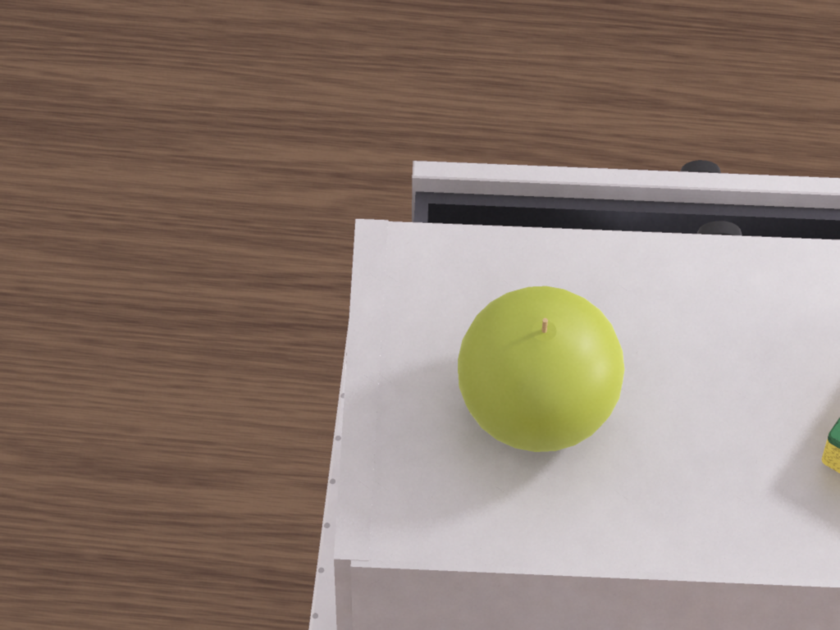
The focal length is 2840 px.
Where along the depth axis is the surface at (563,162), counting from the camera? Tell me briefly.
About 3.06 meters.

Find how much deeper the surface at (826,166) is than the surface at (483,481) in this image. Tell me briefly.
I'd say 1.63 meters.

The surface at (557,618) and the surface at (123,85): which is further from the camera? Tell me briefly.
The farther one is the surface at (123,85).

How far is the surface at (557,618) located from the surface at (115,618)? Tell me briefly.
1.40 meters

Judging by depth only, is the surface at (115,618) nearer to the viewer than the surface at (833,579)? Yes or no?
No.

